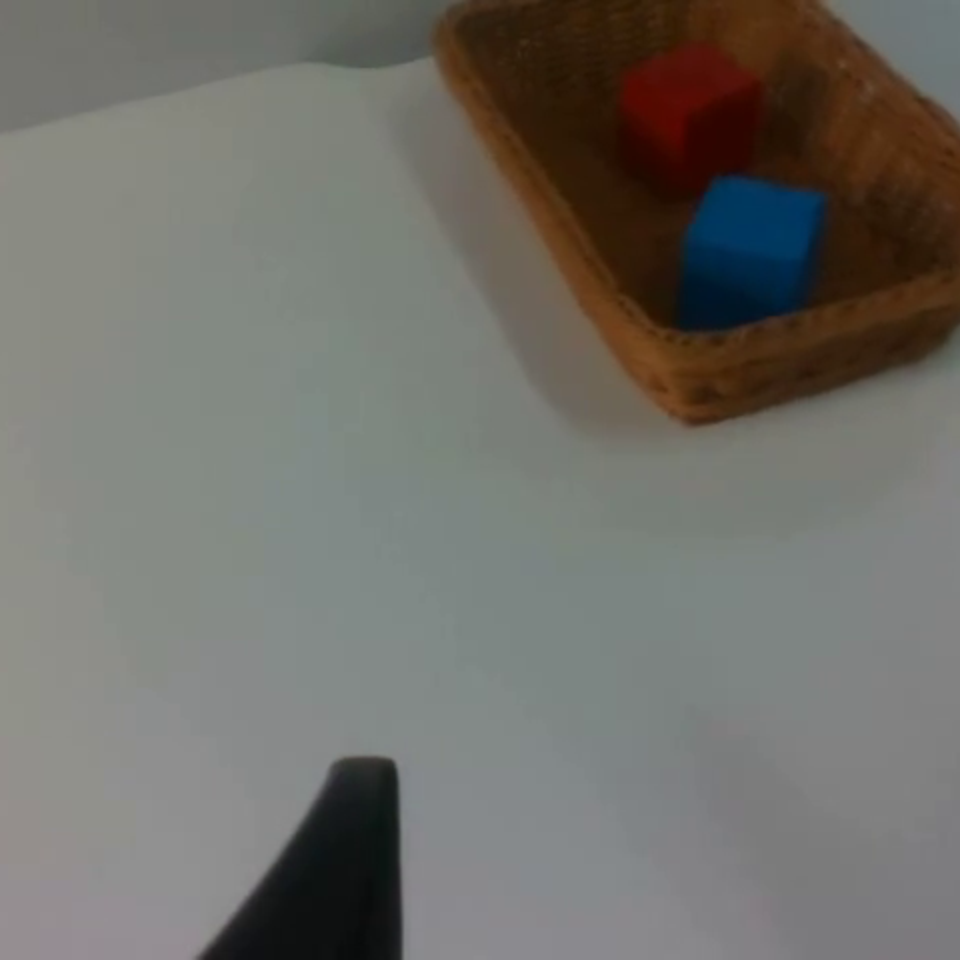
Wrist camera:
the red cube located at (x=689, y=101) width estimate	3 inches
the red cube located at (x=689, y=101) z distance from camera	23 inches
